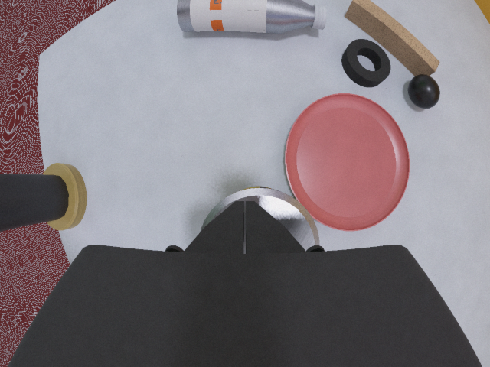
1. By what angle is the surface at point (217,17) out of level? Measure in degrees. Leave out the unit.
64
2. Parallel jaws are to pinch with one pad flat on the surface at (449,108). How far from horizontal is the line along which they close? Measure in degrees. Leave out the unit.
90
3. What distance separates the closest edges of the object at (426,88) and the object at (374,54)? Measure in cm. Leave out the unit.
2.9
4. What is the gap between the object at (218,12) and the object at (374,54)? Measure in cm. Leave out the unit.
3.4
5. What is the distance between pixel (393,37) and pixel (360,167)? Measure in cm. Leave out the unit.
17.0
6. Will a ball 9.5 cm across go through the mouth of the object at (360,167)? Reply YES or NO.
YES
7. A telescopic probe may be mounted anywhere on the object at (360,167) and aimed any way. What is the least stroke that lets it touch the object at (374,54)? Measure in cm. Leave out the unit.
2.0
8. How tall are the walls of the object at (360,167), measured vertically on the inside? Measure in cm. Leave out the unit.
1.0
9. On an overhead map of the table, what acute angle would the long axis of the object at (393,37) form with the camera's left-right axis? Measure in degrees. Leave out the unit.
40
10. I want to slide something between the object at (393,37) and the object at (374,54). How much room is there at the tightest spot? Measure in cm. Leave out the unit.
2.2
